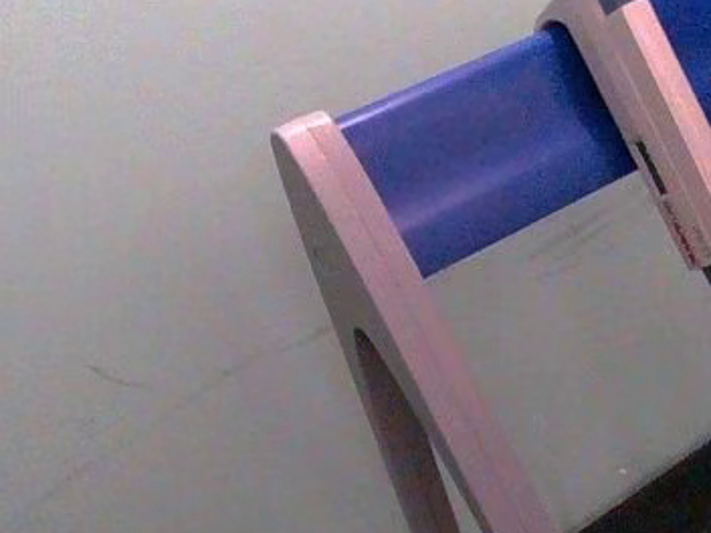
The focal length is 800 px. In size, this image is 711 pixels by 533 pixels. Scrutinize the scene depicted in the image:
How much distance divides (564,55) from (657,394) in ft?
0.944

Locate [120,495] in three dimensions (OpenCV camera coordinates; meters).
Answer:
(-0.111, 0.109, 0.376)

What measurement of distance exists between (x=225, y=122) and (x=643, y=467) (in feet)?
0.978

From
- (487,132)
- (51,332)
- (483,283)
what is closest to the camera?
(487,132)

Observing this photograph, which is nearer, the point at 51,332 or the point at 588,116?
the point at 588,116

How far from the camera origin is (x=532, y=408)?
16.76 inches

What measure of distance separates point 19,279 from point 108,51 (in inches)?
4.21

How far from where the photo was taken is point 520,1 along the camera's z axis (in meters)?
0.404

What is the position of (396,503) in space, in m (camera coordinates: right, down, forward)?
(0.022, 0.125, 0.413)

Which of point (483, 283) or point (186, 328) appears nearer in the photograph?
point (186, 328)

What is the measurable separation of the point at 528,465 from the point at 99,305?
23.7 cm

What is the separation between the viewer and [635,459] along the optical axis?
0.444 metres

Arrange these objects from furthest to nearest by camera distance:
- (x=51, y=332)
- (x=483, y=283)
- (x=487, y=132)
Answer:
(x=483, y=283), (x=51, y=332), (x=487, y=132)

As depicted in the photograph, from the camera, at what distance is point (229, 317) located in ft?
1.249

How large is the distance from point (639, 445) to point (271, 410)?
0.213 metres

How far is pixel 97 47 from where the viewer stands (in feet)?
1.160

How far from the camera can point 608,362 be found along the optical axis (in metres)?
0.437

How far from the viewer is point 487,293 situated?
413mm

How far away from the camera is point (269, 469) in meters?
0.393

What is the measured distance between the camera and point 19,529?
0.366m

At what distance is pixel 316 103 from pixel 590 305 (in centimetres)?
18.4

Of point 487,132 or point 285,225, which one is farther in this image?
point 285,225

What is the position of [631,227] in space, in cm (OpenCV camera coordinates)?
(15.2, -2.2, 43.4)
